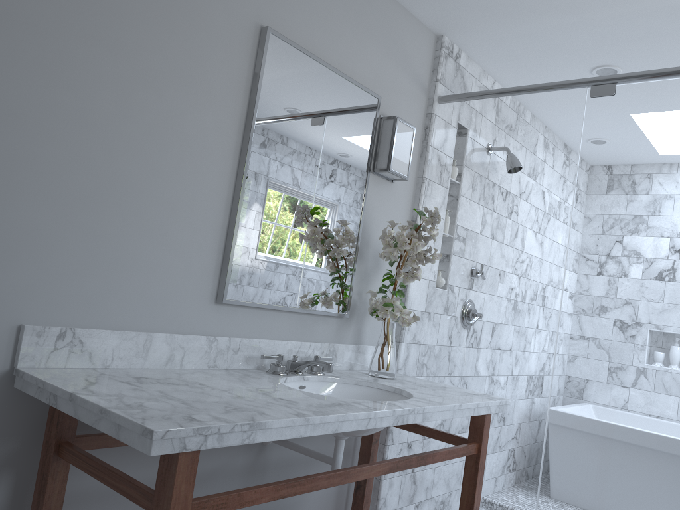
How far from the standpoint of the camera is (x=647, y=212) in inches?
260

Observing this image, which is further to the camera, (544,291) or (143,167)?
(544,291)

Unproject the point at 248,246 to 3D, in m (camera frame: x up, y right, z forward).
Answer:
(0.03, -0.32, 2.06)

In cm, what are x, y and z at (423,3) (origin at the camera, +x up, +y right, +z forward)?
(114, 38, 266)

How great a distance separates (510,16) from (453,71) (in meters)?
0.42

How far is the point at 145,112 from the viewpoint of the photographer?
5.73ft

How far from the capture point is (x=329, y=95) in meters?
2.33

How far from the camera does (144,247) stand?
177 centimetres

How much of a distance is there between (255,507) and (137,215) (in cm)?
119

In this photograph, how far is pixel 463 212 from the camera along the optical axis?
247 inches

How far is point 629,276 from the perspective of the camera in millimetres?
6322

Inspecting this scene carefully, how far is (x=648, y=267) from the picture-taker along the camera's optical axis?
6.25 metres

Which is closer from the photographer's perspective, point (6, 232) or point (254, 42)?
point (6, 232)

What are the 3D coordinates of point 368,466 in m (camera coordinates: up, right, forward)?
(-0.62, 0.08, 1.72)

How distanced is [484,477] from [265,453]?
3.64 metres

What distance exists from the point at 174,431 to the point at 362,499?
1.65m

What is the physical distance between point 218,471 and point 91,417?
2.98 ft

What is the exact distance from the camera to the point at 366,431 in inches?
74.6

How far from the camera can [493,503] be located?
16.8 feet

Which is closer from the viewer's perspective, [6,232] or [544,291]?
[6,232]

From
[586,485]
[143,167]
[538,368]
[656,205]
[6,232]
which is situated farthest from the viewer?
[656,205]

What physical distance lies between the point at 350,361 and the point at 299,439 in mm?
396

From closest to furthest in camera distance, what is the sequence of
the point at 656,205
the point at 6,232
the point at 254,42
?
the point at 6,232, the point at 254,42, the point at 656,205
